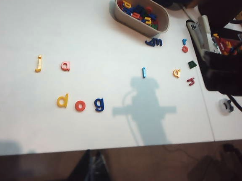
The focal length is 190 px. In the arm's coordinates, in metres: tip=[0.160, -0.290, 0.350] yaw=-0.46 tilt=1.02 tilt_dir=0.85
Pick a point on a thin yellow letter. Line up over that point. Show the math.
Thin yellow letter: pixel (39, 63)
Going straight down, the gripper lands at: (27, 172)
Error right in the image ≈ -0.041 m (measured parallel to the ground, though from here the point appears right of the landing spot)
Error up in the image ≈ 0.222 m
Image right, in the arm's axes = (cos(yaw), sin(yaw)) = (cos(-0.46), sin(-0.46)) = (0.896, -0.444)
Image up, in the arm's axes = (-sin(yaw), cos(yaw)) = (0.444, 0.896)
Move = error right * image right + error up * image up = -0.041 * (0.896, -0.444) + 0.222 * (0.444, 0.896) = (0.062, 0.217) m
New position = tip + move = (0.160, -0.290) + (0.062, 0.217) = (0.222, -0.073) m
Distance to move = sqrt(0.062^2 + 0.217^2) = 0.226 m
Lined up to begin with (within 0.02 m)? 0.226 >= 0.02, so no
